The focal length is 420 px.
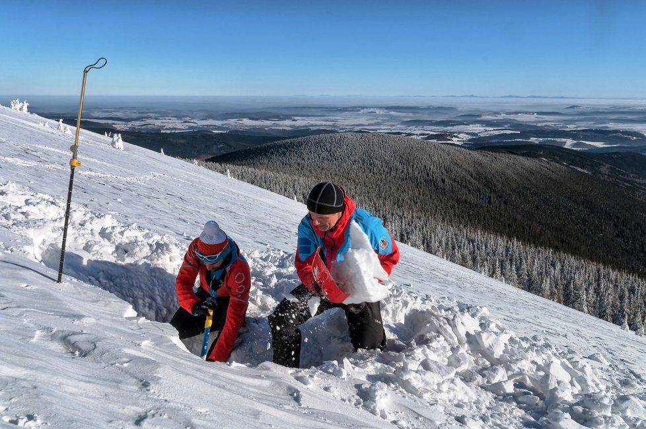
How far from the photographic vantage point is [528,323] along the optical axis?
9273mm

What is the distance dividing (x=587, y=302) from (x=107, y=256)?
73.4m

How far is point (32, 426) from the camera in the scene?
2053 mm

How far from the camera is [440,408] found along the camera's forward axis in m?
3.97

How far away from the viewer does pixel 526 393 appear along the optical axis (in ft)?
14.9

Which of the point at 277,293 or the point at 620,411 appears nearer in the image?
the point at 620,411

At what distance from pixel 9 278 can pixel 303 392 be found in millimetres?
3227

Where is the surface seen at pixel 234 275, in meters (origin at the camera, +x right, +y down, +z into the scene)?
(-1.11, 0.77, 5.28)

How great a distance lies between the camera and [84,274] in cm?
580

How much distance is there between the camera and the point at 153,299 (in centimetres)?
640

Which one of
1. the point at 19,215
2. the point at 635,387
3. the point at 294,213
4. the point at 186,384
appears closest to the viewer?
the point at 186,384

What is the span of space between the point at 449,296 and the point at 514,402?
5.97 meters

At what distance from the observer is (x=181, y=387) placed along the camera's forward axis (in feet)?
9.63

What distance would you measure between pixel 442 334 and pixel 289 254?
472 cm

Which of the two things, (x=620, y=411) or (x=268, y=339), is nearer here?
(x=620, y=411)

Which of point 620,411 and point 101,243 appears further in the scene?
point 101,243

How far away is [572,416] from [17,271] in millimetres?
5941

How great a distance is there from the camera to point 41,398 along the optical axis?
2.29m

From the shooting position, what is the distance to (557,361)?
204 inches

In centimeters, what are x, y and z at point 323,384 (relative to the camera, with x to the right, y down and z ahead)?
(0, 161, 398)

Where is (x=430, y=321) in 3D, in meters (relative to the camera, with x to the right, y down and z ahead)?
(1.45, 1.45, 5.68)

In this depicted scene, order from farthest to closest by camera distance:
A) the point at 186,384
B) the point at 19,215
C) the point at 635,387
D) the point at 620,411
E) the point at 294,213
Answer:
the point at 294,213 > the point at 19,215 > the point at 635,387 > the point at 620,411 > the point at 186,384

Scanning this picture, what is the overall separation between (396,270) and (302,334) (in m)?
6.91
